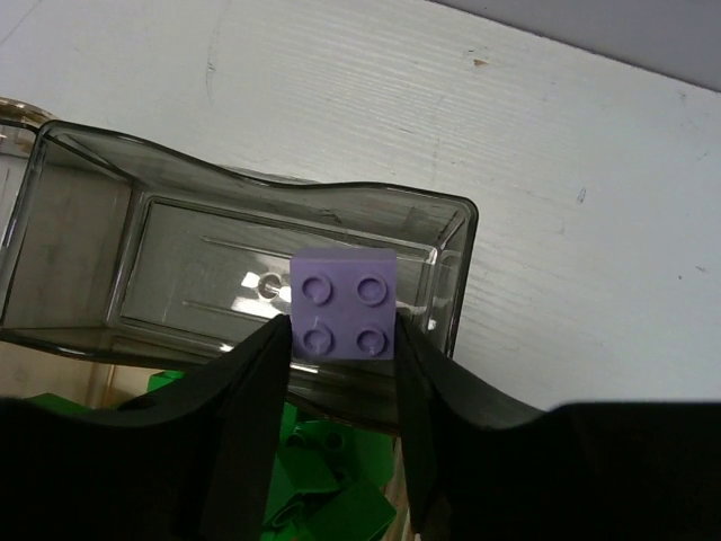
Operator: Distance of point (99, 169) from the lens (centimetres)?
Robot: 18.6
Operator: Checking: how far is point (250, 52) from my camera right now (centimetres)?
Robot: 22.1
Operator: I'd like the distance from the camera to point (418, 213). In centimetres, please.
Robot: 16.6
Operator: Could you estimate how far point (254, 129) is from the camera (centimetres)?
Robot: 21.9
